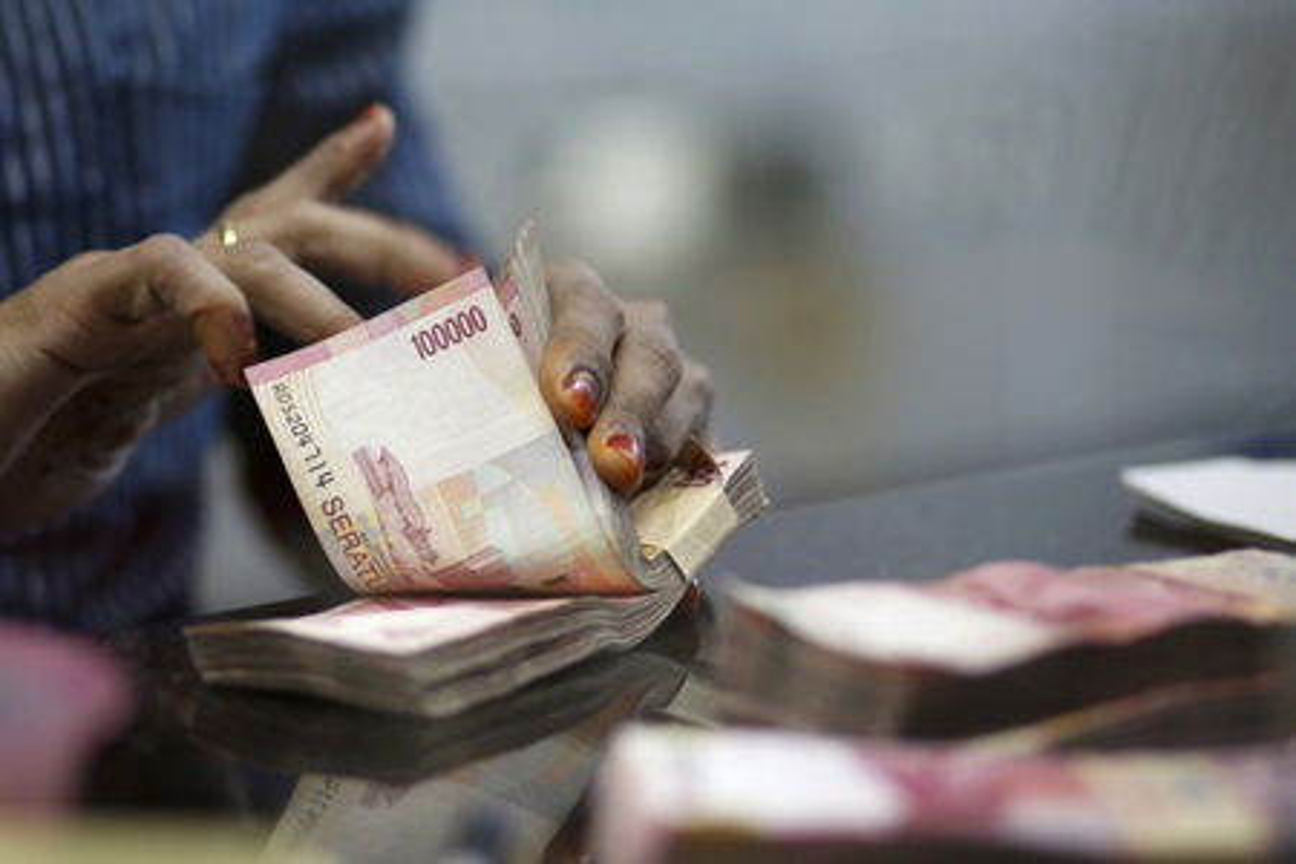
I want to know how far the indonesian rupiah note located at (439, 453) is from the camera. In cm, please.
52.1 centimeters
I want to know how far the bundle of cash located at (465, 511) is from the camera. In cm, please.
52.1 centimeters
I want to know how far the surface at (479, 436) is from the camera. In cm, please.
52.0 centimeters
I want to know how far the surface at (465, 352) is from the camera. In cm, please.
51.8 centimeters
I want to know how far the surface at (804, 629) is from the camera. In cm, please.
41.4 centimeters
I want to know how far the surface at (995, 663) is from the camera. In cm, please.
40.4 centimeters
